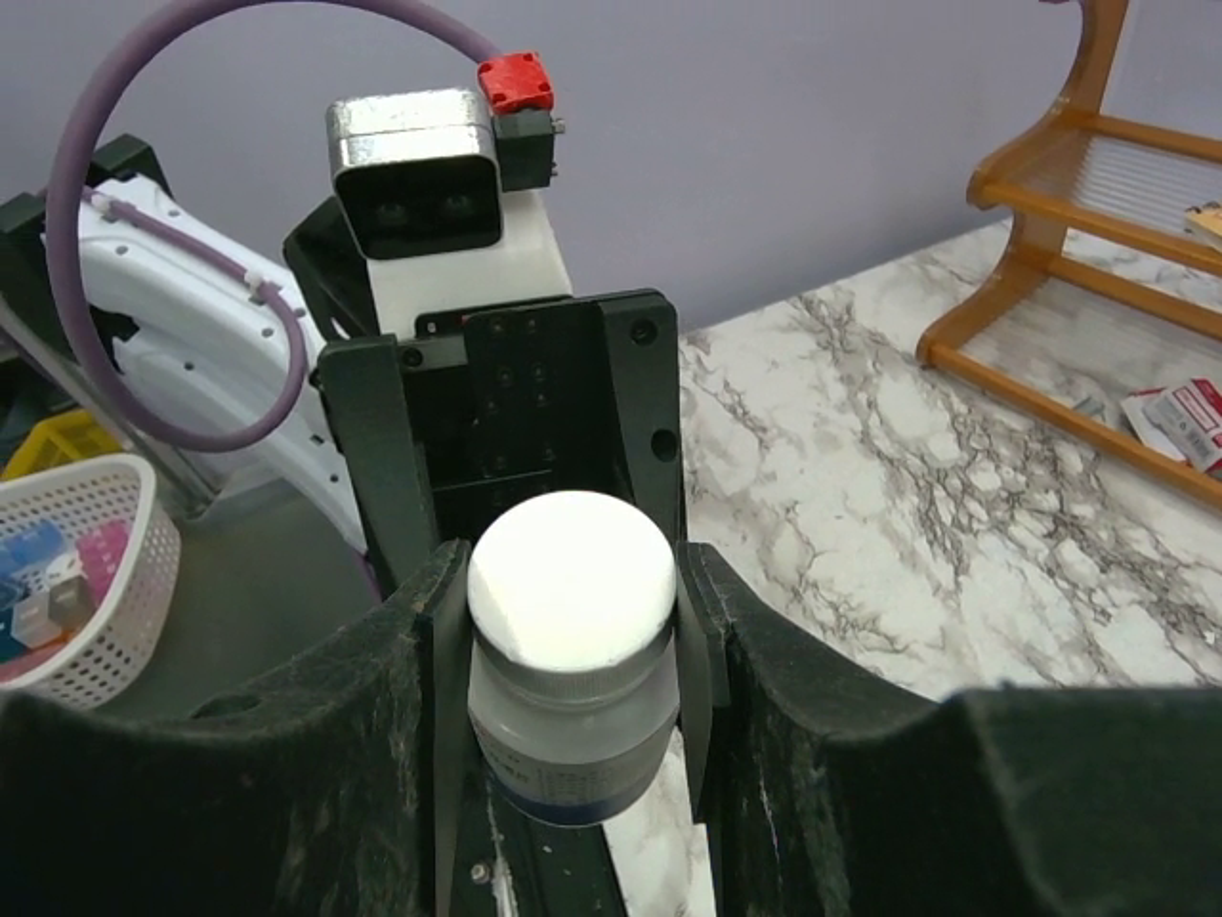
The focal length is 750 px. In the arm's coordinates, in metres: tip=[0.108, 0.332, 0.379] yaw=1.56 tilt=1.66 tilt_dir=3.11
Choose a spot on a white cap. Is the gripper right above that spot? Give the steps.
White cap: at (571, 579)
Spot straight below the gripper: (580, 554)
Error right in the image ≈ 0.000 m
Error up in the image ≈ -0.011 m
Image right, in the arm's axes = (cos(yaw), sin(yaw)) = (cos(1.56), sin(1.56)) = (0.011, 1.000)
Image up, in the arm's axes = (-sin(yaw), cos(yaw)) = (-1.000, 0.011)
Move = error right × image right + error up × image up = 0.000 × (0.011, 1.000) + (-0.011) × (-1.000, 0.011) = (0.011, 0.000) m
Goal = tip + move = (0.108, 0.332) + (0.011, 0.000) = (0.119, 0.332) m
Length of the move = √(0.011² + 0.000²) = 0.011 m
Lined up (within 0.02 m)? 0.011 < 0.02, so yes
